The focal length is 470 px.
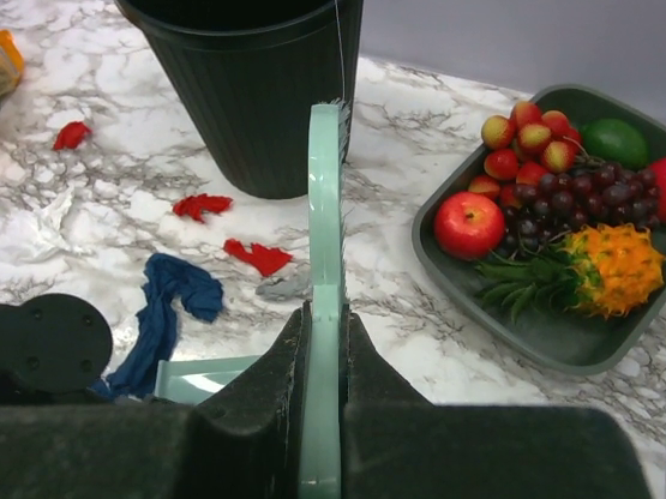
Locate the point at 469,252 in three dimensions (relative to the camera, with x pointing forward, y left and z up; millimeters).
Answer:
(517, -151, -3)

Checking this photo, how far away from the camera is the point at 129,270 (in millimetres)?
579

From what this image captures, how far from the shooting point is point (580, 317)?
519 millimetres

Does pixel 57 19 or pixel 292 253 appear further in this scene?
pixel 57 19

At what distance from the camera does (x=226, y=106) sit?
1.468ft

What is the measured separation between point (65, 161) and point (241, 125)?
333 mm

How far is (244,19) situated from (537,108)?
0.362 m

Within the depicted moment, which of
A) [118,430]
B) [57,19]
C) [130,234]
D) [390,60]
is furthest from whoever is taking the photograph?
[57,19]

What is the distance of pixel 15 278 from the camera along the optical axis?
1.906 feet

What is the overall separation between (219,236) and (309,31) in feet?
0.966

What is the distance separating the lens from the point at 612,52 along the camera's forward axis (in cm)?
59.1

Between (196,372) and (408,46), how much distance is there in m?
0.536

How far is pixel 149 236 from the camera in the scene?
59.9cm

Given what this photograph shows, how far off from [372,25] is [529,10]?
0.216 meters

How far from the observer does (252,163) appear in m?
0.539

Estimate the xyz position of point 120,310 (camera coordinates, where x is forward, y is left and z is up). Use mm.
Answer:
(556, 248, -71)

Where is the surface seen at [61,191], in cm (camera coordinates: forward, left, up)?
(63.6, 36.1, 7.7)

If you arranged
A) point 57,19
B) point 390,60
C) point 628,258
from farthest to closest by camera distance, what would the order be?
point 57,19 > point 390,60 > point 628,258

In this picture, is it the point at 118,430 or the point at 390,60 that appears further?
the point at 390,60

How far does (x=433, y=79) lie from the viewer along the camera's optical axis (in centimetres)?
70.1

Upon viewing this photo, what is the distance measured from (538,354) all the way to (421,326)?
13.0cm

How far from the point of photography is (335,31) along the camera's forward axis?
16.14 inches

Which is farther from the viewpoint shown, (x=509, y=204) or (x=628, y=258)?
(x=509, y=204)
